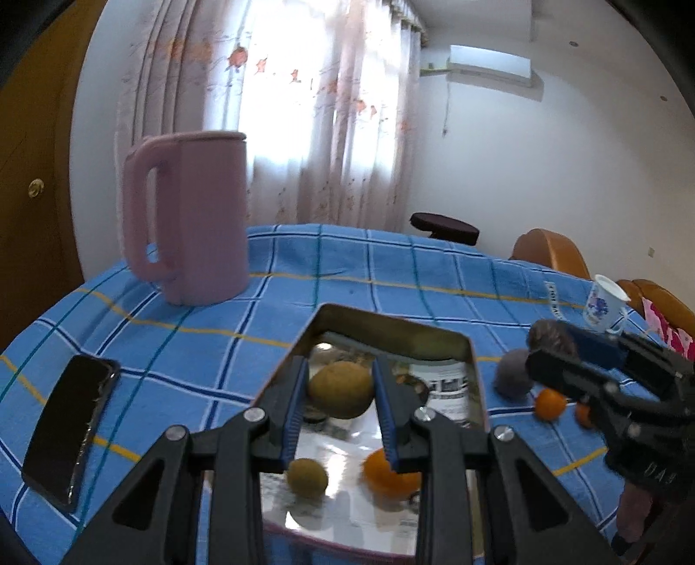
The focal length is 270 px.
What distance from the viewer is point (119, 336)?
0.718 ft

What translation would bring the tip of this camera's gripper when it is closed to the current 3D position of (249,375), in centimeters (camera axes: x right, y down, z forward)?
(-7.7, 3.3, 8.3)

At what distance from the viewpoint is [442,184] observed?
228.6 centimetres

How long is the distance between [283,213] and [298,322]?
1.053 m

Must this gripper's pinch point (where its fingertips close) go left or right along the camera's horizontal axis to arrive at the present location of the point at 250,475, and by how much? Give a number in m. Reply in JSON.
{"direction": "left", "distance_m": 0.022}

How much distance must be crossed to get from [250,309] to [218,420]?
0.522ft

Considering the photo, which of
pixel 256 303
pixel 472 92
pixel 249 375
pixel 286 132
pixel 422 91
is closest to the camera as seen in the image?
pixel 249 375

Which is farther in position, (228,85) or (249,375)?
(228,85)

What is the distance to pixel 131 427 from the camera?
13.8 centimetres

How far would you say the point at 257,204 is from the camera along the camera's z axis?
3.684 feet

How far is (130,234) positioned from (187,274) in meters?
0.093

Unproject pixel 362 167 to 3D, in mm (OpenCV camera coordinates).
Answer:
(163, -914, 1719)

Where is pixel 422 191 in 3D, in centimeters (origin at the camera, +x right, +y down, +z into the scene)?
(81.9, -105.4, 240.1)

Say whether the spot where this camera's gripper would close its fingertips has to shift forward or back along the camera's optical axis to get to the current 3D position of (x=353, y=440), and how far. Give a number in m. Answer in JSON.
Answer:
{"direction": "forward", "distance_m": 0.043}

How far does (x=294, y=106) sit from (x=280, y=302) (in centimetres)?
114.9

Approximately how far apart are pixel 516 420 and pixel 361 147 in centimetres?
181.4

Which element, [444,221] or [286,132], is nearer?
[286,132]

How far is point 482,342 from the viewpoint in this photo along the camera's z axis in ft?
0.971

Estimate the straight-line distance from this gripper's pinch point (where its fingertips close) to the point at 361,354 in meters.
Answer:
0.131

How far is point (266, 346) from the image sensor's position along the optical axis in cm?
25.1

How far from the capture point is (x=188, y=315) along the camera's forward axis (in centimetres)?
28.0

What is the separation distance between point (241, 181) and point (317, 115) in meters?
1.168

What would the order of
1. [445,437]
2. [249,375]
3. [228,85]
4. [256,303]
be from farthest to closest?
[228,85] → [256,303] → [249,375] → [445,437]

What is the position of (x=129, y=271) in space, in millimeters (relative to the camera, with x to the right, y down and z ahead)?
(-305, -37, 294)

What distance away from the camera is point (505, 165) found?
1.894 m

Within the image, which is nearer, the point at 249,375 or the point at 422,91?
the point at 249,375

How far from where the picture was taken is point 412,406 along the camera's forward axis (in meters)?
0.083
